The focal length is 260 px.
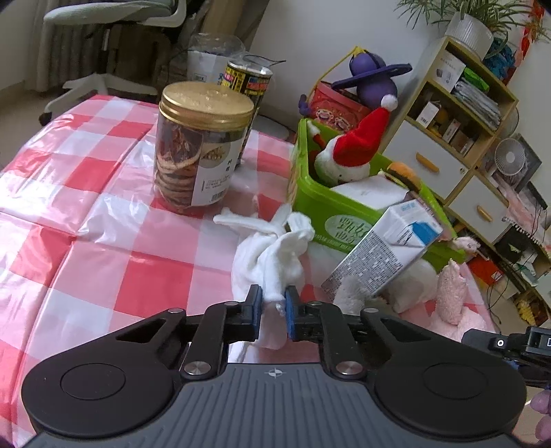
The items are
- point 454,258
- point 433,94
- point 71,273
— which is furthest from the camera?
point 433,94

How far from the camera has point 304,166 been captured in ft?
0.800

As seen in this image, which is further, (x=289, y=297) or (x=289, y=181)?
(x=289, y=181)

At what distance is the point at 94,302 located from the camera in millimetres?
147

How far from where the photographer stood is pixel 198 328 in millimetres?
80

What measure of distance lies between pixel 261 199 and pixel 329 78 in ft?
3.314

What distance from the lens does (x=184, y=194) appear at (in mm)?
220

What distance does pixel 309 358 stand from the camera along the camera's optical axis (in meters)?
0.179

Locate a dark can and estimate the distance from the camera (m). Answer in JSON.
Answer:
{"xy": [248, 83], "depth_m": 0.234}

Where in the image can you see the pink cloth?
(451, 293)

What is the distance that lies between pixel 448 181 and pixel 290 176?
907mm

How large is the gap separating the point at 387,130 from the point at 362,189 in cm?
81.2

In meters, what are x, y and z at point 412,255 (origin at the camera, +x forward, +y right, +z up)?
(0.159, 0.095, -0.015)

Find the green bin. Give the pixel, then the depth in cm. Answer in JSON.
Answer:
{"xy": [324, 207], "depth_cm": 23.6}

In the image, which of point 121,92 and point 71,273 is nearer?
point 71,273

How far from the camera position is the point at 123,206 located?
212mm

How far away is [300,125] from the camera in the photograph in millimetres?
338

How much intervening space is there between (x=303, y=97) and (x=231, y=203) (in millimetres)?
1065

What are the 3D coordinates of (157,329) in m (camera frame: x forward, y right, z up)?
(0.083, -0.043, -0.035)

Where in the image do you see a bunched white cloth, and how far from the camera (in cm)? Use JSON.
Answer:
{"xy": [272, 255], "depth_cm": 14.5}

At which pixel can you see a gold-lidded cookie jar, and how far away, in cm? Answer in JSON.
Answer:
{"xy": [196, 152], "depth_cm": 19.1}

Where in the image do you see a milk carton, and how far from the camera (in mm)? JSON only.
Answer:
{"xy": [382, 252], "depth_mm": 177}

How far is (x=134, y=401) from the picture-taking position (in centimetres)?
4.2
